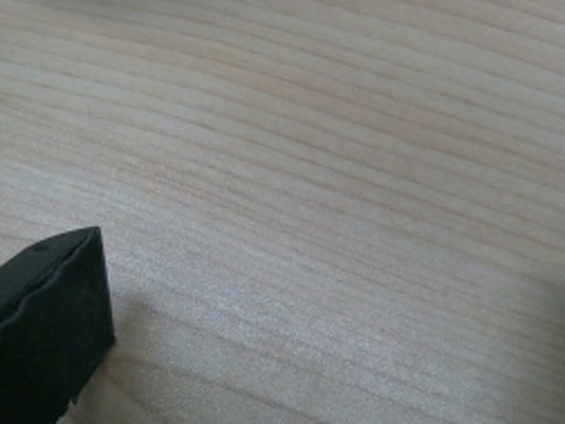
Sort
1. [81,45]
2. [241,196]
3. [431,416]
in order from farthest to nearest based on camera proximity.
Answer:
[81,45] > [241,196] > [431,416]

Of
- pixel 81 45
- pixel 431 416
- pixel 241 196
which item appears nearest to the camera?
pixel 431 416

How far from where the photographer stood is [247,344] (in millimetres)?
95

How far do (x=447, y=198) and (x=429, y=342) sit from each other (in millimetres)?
32

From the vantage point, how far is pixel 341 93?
12.1 centimetres

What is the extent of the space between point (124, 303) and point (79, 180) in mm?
33

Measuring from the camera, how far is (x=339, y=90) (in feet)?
0.40

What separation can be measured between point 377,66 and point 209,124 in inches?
1.80

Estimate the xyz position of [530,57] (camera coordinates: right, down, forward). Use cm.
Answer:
(6.5, -4.1, 12.4)

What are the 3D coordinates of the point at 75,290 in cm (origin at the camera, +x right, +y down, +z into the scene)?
(-3.1, 1.2, 7.3)

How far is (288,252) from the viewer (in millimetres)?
103

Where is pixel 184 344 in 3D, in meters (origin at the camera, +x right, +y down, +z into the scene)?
(-0.019, 0.026, 0.095)

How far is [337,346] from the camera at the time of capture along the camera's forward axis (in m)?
0.09

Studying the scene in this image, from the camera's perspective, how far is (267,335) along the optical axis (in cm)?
9.5

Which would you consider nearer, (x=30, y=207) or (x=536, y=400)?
(x=536, y=400)

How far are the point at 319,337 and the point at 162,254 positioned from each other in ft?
0.12

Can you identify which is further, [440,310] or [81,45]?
[81,45]

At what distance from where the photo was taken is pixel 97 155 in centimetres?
11.6

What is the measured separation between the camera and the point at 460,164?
11.0 centimetres

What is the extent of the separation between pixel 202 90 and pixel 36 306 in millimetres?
74

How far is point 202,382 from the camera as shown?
0.301 ft

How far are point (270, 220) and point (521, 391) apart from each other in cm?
5.9
